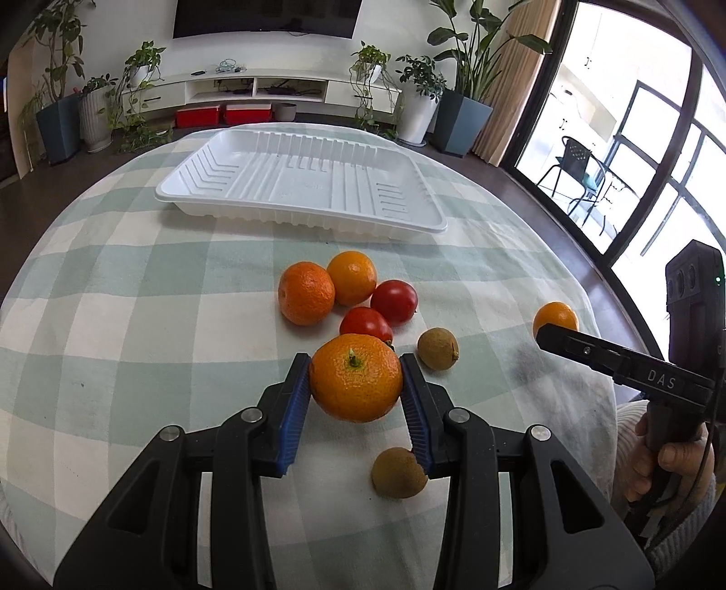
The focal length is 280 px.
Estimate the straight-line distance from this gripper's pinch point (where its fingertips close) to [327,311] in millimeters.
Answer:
47

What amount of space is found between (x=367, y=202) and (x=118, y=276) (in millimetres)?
256

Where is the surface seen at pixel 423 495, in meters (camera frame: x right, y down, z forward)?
(0.038, 0.112, 0.120)

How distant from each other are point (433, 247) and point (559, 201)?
2758mm

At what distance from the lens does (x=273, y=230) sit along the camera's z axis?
0.233 meters

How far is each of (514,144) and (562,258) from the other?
1393 mm

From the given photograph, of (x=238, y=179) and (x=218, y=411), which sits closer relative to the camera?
(x=218, y=411)

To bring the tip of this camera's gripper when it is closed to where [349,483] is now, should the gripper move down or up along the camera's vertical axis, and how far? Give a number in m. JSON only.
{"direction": "down", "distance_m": 0.064}

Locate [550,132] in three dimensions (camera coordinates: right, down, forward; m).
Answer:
(1.965, -1.588, 1.961)

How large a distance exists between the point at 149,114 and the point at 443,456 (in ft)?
8.030

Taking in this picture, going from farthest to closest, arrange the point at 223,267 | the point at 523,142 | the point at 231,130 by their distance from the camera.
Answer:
the point at 523,142
the point at 231,130
the point at 223,267

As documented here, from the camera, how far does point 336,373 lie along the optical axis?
0.331 ft

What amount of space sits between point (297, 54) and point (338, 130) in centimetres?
183.9

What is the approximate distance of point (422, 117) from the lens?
5.899ft

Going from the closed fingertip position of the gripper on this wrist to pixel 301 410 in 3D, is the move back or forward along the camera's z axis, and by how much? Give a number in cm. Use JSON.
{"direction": "back", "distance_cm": 3.7}

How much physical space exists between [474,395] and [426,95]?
2.150 m

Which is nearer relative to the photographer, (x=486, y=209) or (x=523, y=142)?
(x=486, y=209)

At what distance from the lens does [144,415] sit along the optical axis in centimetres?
11.3

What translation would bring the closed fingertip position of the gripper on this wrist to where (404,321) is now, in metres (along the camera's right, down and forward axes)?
(0.034, -0.014, 0.056)

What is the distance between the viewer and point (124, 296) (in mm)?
155

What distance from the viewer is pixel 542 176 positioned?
215.0cm

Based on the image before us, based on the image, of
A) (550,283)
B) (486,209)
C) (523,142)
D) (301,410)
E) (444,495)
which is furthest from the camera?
(523,142)

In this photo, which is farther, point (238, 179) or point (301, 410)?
point (238, 179)

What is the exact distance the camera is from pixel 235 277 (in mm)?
193

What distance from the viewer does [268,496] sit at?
10.6 cm

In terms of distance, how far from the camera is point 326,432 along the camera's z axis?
137 mm

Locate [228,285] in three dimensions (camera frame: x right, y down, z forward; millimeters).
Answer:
(-90, -4, 186)
